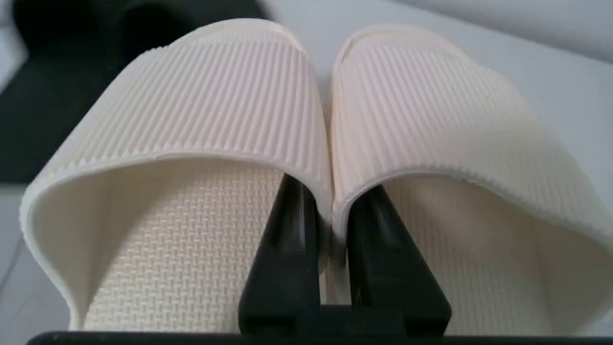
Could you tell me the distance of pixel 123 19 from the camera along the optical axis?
23.4 centimetres

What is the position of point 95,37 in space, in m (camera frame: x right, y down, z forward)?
(-0.165, -0.105, 0.245)

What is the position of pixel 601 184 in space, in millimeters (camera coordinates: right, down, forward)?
(237, 11, 247)

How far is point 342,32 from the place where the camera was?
30.6cm

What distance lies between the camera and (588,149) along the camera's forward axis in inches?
10.33

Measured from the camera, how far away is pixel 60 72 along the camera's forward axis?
24.0 centimetres

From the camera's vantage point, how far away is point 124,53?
24.2cm

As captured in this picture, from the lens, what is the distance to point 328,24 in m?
0.310

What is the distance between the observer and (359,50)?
0.160 metres

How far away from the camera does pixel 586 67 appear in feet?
0.991

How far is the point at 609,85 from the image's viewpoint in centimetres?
29.7
